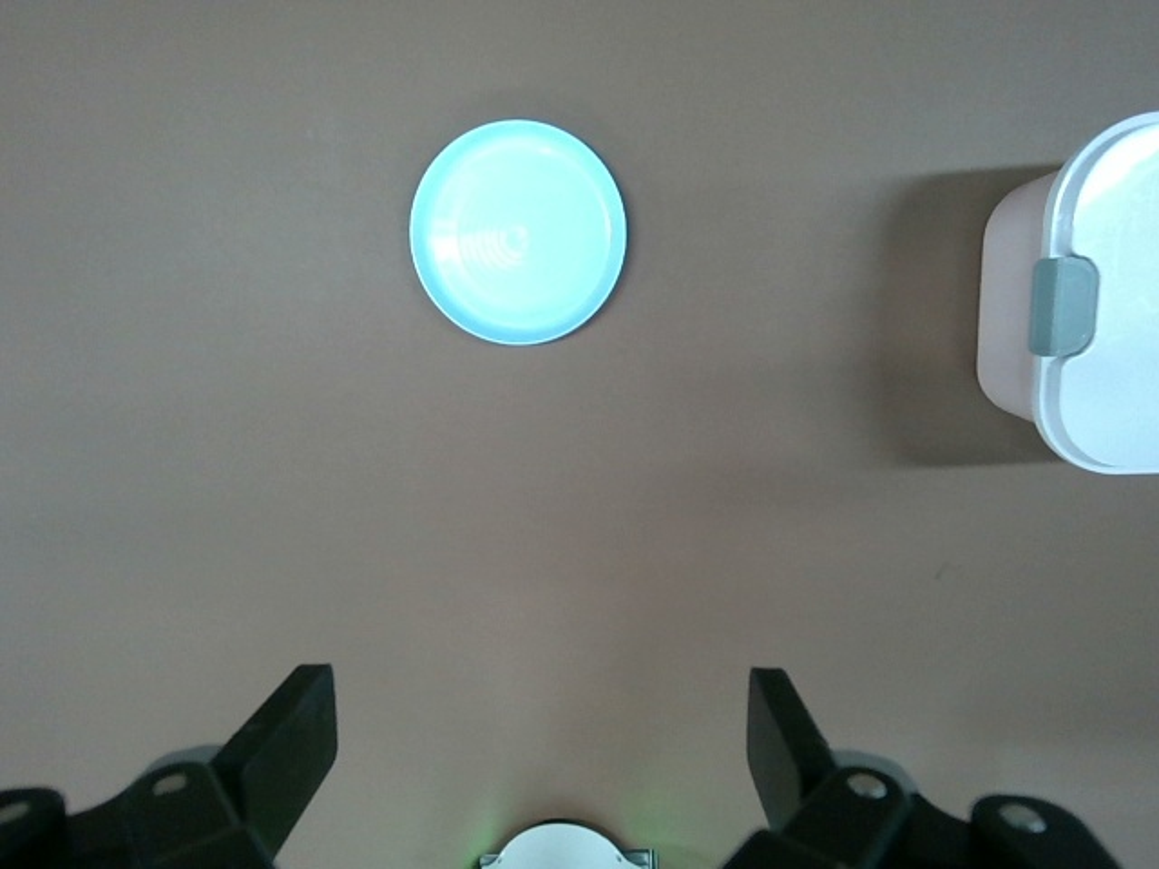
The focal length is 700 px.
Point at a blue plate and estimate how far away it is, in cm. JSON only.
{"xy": [517, 216], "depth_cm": 60.3}
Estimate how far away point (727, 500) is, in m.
0.66
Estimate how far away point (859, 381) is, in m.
0.63
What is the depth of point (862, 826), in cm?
9.5
